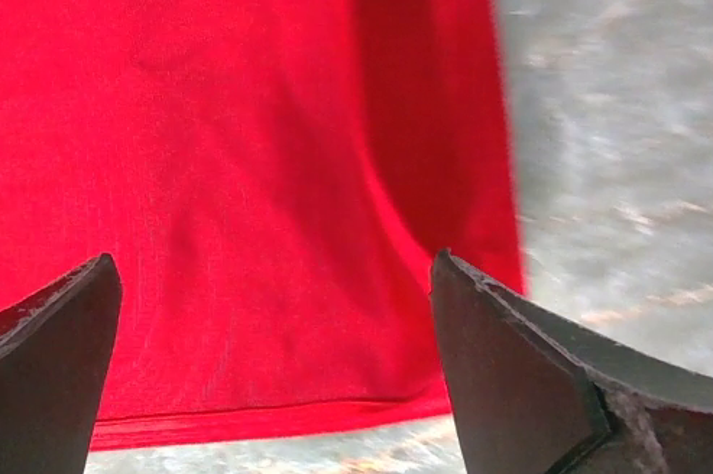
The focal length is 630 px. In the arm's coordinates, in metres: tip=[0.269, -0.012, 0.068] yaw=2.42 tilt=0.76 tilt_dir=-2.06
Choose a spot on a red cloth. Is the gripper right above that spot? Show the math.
Red cloth: pixel (42, 58)
Where the gripper would land: (313, 223)
Gap right in the image ≈ -0.096 m
Gap up in the image ≈ 0.054 m
Image right, in the arm's axes = (cos(yaw), sin(yaw)) = (cos(2.42), sin(2.42)) = (-0.751, 0.661)
Image up, in the arm's axes = (-sin(yaw), cos(yaw)) = (-0.661, -0.751)
Move = gap right · image right + gap up · image up = -0.096 · (-0.751, 0.661) + 0.054 · (-0.661, -0.751) = (0.036, -0.104) m
New position = tip + move = (0.269, -0.012) + (0.036, -0.104) = (0.305, -0.116) m
Distance to move = √(0.036² + (-0.104)²) = 0.110 m
Lined up (within 0.02 m)? 0.110 ≥ 0.02, so no
